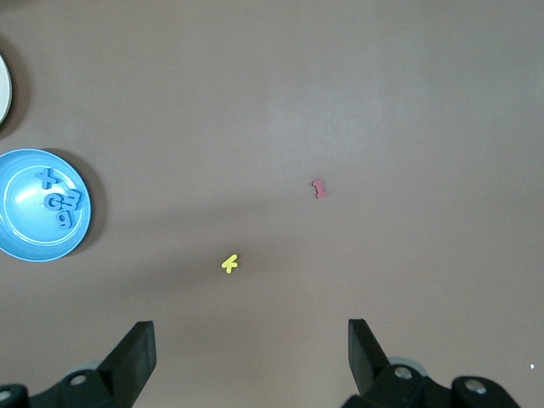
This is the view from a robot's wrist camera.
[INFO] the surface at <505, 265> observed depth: 24.0 inches
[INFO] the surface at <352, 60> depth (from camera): 22.0 inches
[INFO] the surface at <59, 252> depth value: 22.9 inches
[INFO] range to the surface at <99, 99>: 22.3 inches
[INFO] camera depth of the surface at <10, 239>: 23.0 inches
